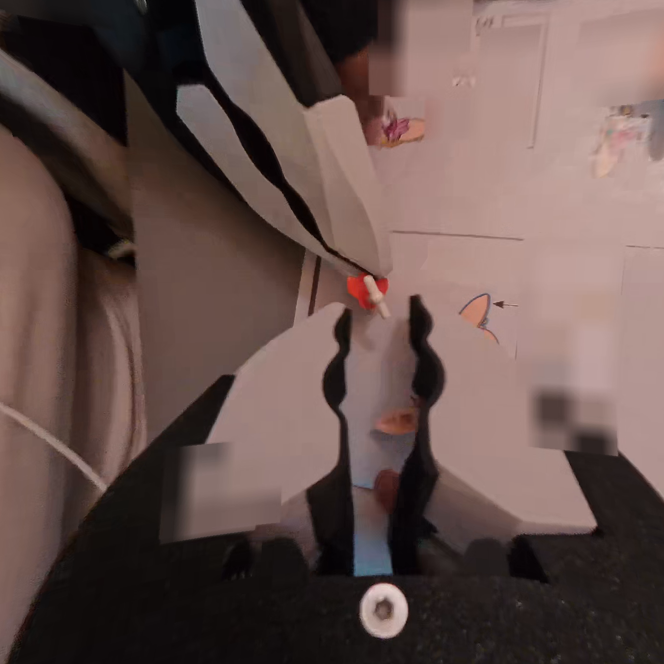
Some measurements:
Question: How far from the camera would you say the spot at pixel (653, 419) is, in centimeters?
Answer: 11.9 centimeters.

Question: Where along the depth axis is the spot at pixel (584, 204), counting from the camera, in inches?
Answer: 5.3 inches.

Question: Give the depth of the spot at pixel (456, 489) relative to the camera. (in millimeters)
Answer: 65 millimeters.

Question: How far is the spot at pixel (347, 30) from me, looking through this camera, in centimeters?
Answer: 11.4 centimeters.

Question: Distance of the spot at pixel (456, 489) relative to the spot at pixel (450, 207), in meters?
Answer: 0.119 meters.

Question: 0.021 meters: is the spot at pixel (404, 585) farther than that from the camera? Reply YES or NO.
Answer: YES.

